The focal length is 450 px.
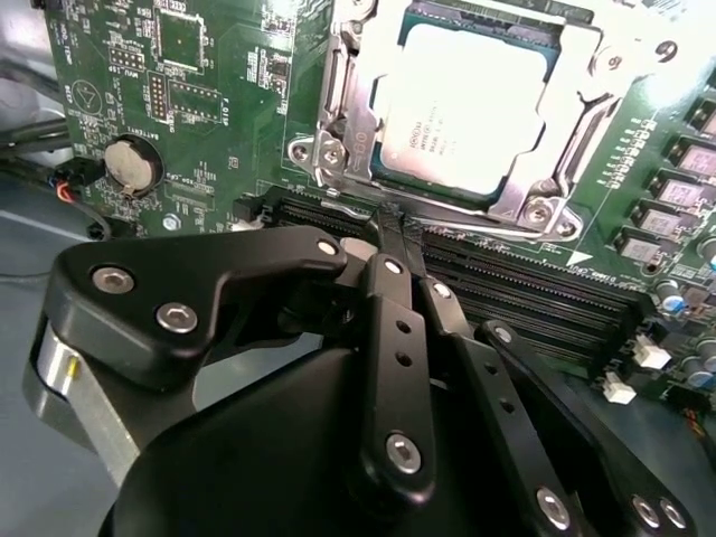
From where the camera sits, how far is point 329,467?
64 mm

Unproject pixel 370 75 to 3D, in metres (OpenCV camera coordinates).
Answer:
(0.004, -0.056, 0.129)

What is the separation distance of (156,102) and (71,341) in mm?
117

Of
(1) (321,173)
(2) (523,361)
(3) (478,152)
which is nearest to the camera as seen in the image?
(2) (523,361)

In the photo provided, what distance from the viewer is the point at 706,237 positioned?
139 mm

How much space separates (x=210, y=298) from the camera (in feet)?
0.256

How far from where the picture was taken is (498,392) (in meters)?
0.086

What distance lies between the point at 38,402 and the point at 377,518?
61 millimetres

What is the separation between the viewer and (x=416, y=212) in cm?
15.6

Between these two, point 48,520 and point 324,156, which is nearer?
point 48,520

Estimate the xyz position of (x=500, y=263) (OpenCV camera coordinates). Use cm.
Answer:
(5.1, -0.1, 15.8)

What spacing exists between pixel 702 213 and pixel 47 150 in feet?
0.827

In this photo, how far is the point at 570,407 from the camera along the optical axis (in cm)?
9.5

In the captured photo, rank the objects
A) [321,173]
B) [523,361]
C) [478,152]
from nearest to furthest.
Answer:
1. [523,361]
2. [478,152]
3. [321,173]

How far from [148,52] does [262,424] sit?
138mm

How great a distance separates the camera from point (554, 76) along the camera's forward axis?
0.389 feet

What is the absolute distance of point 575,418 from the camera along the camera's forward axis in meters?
0.092

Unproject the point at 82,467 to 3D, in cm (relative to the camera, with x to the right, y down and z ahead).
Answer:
(-7.6, 5.6, 12.2)

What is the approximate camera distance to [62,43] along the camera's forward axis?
0.506ft

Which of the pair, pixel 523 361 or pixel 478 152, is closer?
pixel 523 361

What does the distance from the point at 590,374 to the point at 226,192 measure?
0.157 m

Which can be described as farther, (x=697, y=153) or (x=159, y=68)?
(x=159, y=68)

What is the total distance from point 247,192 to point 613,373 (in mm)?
153
